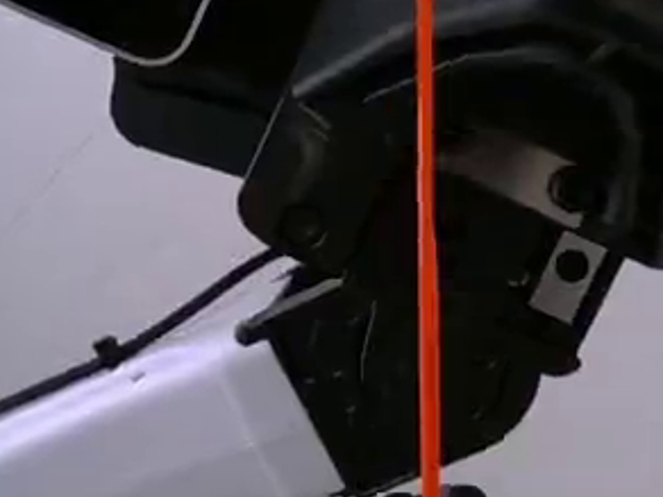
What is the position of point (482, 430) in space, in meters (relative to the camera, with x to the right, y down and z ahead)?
(0.039, 0.047, 0.229)

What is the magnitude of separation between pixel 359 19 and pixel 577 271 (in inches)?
2.53

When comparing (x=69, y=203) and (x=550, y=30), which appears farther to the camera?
(x=69, y=203)

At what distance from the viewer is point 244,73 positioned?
160 millimetres

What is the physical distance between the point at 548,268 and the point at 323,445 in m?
0.11

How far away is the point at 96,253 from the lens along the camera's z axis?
2.622 ft

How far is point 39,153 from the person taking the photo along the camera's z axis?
79.0cm

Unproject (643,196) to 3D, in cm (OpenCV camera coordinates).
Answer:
(3.9, -0.7, 10.8)

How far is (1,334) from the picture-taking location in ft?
2.69

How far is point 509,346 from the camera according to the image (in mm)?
157

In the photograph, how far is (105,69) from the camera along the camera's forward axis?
0.77m

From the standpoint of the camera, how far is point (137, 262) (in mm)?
797

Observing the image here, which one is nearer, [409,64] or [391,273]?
[409,64]

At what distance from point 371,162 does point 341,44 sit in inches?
0.98

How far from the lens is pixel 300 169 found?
0.14m

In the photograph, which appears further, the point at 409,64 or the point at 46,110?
the point at 46,110

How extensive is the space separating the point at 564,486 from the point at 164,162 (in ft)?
1.49
